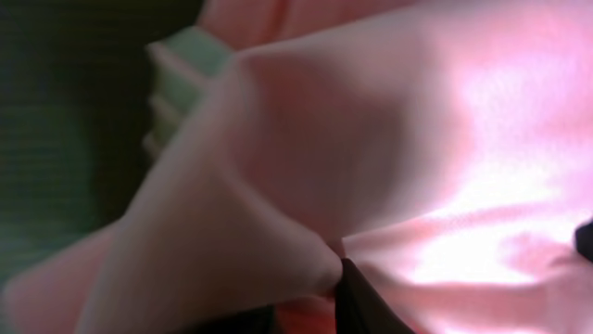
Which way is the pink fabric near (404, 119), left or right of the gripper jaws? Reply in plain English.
To bring the tool in line with the pink fabric near (404, 119), nudge it right.

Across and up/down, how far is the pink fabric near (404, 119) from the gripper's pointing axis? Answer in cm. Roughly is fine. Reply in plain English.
Aligning the claw with the pink fabric near (404, 119) in the gripper's frame takes 4 cm to the right and 4 cm up.

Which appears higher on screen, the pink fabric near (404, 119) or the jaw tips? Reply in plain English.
The pink fabric near (404, 119) is higher in the shot.

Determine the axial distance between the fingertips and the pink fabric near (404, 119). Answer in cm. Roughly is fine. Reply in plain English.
The forward distance from the fingertips along the gripper's axis to the pink fabric near (404, 119) is 3 cm.

